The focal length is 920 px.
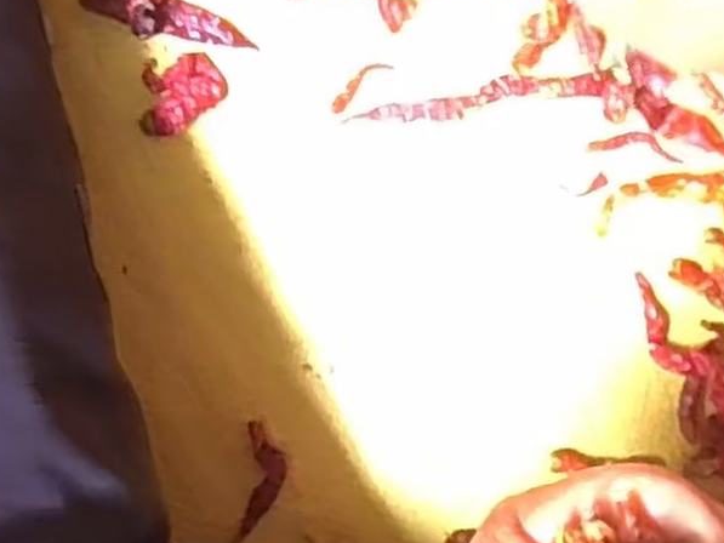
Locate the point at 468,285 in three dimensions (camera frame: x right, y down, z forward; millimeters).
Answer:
(42, 5, 363)

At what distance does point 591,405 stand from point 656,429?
1.11 inches

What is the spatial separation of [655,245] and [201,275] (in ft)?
0.584

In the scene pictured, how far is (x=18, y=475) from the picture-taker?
0.762 ft

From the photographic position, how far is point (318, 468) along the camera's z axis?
35.6cm

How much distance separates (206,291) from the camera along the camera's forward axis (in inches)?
13.82

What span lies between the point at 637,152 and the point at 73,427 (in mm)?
237

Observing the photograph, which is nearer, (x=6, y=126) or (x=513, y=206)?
(x=6, y=126)

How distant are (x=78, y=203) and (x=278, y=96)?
9.8 cm

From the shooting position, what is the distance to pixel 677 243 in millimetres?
364

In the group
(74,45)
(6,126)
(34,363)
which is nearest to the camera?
(34,363)

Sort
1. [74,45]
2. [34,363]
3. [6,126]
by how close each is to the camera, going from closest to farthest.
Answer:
[34,363] < [6,126] < [74,45]

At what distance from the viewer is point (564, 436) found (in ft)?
1.192

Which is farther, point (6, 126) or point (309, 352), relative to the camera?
point (309, 352)

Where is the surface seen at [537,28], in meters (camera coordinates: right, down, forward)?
(0.066, -0.092, 0.345)

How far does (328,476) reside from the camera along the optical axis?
0.356 m

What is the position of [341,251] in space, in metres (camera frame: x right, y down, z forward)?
(-0.008, -0.008, 0.353)

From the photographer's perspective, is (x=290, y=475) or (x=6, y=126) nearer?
(x=6, y=126)

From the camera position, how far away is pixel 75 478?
245 mm

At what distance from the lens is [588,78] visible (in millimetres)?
352

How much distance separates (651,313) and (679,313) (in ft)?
0.055

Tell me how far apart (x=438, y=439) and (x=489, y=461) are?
0.071ft

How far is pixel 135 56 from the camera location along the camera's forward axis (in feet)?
1.129
